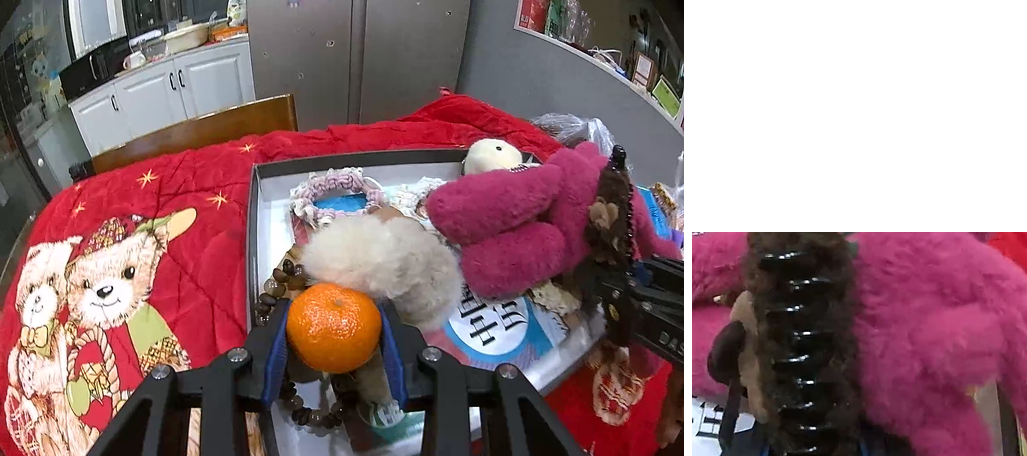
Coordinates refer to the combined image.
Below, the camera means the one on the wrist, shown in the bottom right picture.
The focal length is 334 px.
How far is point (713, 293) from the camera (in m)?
0.149
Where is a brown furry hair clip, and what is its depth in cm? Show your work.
Position in the image: (809, 387)
Edges: (759, 381), (857, 375)
Size in pixels = √((857 − 759)² + (381 − 375)²) = 98 px
Actual size ≈ 2.6 cm
Distance from the camera = focal length × actual size ÷ size in pixels = 334 × 2.6 ÷ 98 = 8.9 cm
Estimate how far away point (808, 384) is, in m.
0.082
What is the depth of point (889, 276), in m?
0.088
